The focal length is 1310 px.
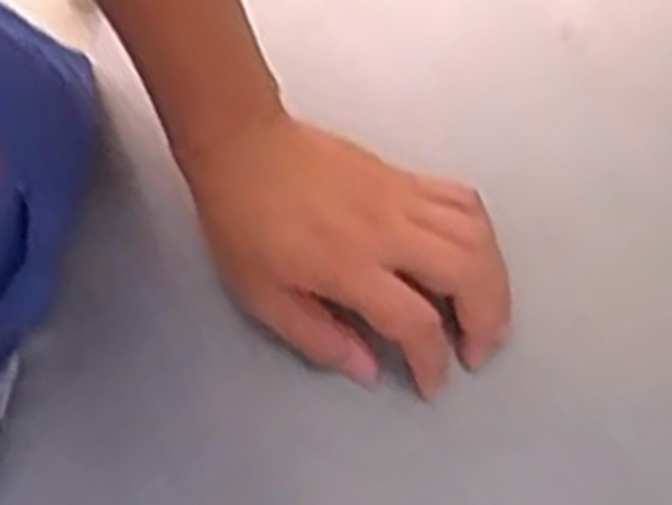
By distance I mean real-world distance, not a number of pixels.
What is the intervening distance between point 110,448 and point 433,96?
0.245 m

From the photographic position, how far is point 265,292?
612 mm

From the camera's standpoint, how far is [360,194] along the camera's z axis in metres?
0.607

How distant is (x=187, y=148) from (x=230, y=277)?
0.216 feet

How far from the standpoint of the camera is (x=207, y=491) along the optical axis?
0.624 m

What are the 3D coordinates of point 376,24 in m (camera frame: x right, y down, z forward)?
(0.022, -0.125, 0.713)

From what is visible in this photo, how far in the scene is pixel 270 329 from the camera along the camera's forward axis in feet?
2.066

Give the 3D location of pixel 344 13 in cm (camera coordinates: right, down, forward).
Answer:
(0.4, -13.1, 71.8)

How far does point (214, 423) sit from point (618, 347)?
199 mm

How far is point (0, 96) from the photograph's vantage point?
487 millimetres

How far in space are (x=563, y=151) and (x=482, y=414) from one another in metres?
0.145

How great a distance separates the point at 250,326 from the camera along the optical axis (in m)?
0.644

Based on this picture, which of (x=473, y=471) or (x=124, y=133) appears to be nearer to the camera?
(x=473, y=471)

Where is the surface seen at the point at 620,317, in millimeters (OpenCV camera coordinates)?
(141, 32, 641)

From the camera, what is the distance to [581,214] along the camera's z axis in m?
0.658

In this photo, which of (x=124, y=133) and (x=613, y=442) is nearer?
(x=613, y=442)

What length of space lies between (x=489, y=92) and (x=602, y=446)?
0.646 ft

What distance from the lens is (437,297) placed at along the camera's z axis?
1.946ft

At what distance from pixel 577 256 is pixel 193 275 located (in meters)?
0.191

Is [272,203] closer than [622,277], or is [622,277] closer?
[272,203]

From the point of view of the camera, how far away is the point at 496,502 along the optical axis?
0.613 m
